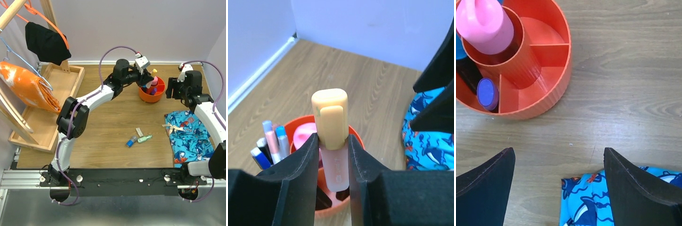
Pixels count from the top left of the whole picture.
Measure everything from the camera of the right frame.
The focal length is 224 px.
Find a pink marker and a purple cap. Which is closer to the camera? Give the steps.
Pink marker: pixel (486, 15), depth ≈ 17.7 cm
Purple cap: pixel (488, 93), depth ≈ 19.8 cm
Compare the depths: 17.7 < 19.8
Closer: pink marker
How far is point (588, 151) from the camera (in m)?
0.317
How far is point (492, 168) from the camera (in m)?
0.108
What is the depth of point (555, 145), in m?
0.321
